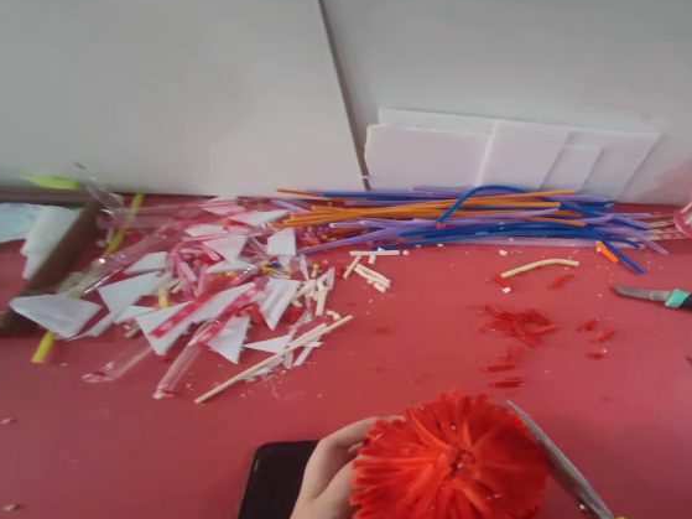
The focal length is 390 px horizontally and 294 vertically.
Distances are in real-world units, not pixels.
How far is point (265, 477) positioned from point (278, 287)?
0.748ft

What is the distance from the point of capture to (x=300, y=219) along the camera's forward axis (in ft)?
1.62

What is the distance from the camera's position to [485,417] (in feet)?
0.65

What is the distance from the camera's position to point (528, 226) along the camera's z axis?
0.45 metres

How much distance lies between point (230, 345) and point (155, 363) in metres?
0.06

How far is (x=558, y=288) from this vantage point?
38.7cm

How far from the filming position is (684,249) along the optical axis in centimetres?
39.9

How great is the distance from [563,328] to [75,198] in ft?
1.74

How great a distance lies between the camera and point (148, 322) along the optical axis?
0.43m

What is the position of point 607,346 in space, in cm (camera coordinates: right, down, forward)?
(24.9, 10.5, 32.0)

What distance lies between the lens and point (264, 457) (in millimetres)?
311

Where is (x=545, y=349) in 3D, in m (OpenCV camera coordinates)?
(0.184, 0.109, 0.333)

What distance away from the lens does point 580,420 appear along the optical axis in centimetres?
27.0

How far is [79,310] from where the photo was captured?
46.6cm

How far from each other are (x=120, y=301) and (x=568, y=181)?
0.49m

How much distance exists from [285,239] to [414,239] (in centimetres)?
13.7

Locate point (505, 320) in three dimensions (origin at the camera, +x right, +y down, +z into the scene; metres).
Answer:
(0.153, 0.075, 0.366)
